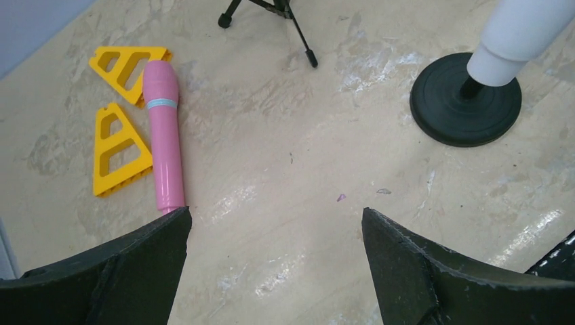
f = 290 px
(1) How far laterally do the gripper fingers have to travel to be aligned with the pink microphone (centimeters)? Use signs: + is right.
Solution: -16.3
(2) How far forward along the gripper's pointing direction does the pink microphone sit relative to the gripper's fingertips (centimeters)?
Solution: 25.0
